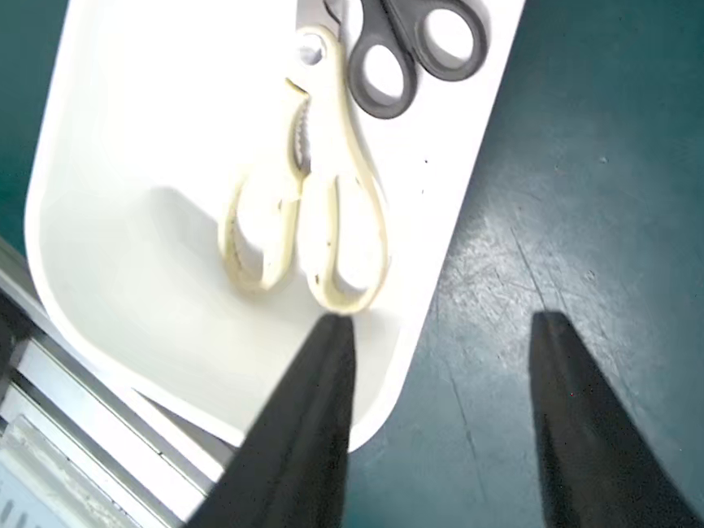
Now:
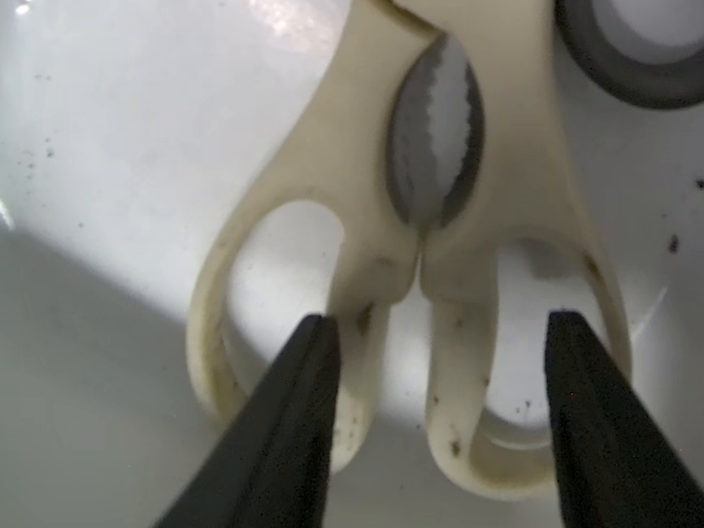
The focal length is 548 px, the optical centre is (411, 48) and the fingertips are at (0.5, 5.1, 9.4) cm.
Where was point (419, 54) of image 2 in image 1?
[303, 102]
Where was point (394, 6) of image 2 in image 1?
[293, 84]
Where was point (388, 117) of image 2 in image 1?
[292, 128]
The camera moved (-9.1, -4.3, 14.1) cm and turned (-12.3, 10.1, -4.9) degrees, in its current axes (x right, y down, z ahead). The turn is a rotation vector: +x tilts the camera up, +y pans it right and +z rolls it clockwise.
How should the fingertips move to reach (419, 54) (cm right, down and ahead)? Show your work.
Match in image 1: (303, 102)
Lens distortion: small
With the camera's turn undone = (303, 102) rotated by (12.3, -10.1, 4.9) degrees = (198, -31)
Parallax in x = 198 - 419 = -221 px
Pixels from centre = 198 - 411 = -213 px
Depth = (focal length * move right - pixels from centre * move ahead) / parallax = (548 * (-9.1) - (-213) * 14.1) / (-221) = (-4986.8 - (-3003.3)) / (-221) = -1983.5 / (-221) = 9.0 cm
Right of the camera = (x - centre x) * depth / focal length = (419 - 411) * 9.0 / 548 = 0.1 cm
Down from the camera = (y - centre y) * depth / focal length = (54 - 48) * 9.0 / 548 = 0.1 cm
From the fingertips = (right, down, depth) - fingertips = (0.1, 0.1, 9.0) - (0.5, 5.1, 9.4) = (-0.4, -5.0, -0.4) cm
Between the fingers? no
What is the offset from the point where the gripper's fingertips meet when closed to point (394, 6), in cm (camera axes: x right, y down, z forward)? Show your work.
Match in image 1: (293, 84)
Lens distortion: small
With the camera's turn undone = (293, 84) rotated by (12.3, -10.1, 4.9) degrees = (187, -51)
Parallax in x = 187 - 394 = -207 px
Pixels from centre = 187 - 411 = -224 px
Depth = (focal length * move right - pixels from centre * move ahead) / parallax = (548 * (-9.1) - (-224) * 14.1) / (-207) = (-4986.8 - (-3158.4)) / (-207) = -1828.4 / (-207) = 8.8 cm
Right of the camera = (x - centre x) * depth / focal length = (394 - 411) * 8.8 / 548 = -0.3 cm
Down from the camera = (y - centre y) * depth / focal length = (6 - 48) * 8.8 / 548 = -0.7 cm
From the fingertips = (right, down, depth) - fingertips = (-0.3, -0.7, 8.8) - (0.5, 5.1, 9.4) = (-0.8, -5.8, -0.6) cm
Between the fingers? no
